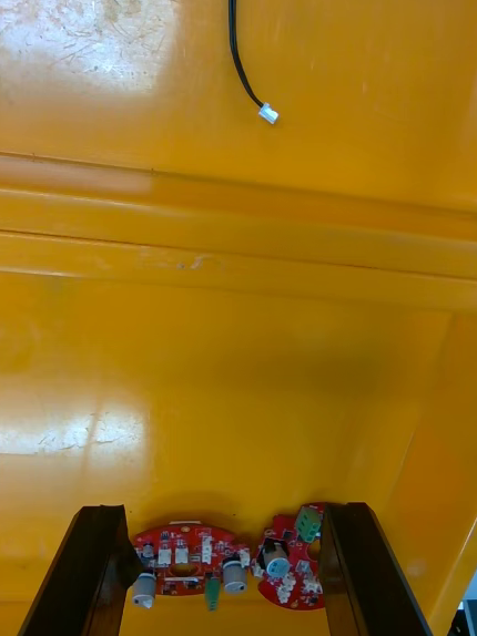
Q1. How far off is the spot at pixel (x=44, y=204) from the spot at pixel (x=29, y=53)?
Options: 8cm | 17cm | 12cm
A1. 8cm

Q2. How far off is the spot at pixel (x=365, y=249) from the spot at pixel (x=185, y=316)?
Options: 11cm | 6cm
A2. 11cm

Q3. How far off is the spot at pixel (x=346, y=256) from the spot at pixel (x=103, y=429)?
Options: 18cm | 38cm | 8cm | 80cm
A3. 18cm

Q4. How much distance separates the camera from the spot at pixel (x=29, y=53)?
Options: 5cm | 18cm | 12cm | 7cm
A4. 18cm

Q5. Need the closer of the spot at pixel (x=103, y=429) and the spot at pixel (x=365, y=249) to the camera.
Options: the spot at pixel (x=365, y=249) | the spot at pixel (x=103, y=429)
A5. the spot at pixel (x=365, y=249)

